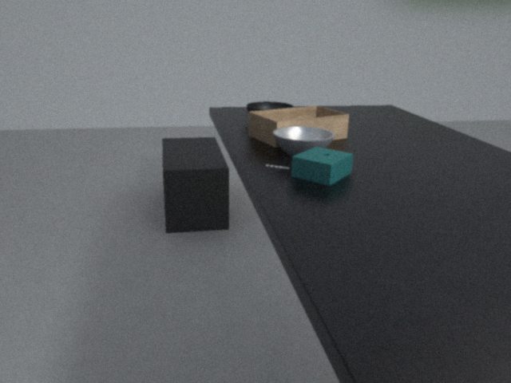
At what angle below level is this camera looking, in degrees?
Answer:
21 degrees
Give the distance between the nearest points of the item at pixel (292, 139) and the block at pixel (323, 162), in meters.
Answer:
0.02 metres
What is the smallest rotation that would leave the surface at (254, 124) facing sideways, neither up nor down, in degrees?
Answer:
0 degrees
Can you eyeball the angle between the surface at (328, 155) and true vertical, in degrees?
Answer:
89 degrees
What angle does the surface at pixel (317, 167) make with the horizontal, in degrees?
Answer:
90 degrees
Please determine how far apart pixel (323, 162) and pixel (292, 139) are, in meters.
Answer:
0.15 metres
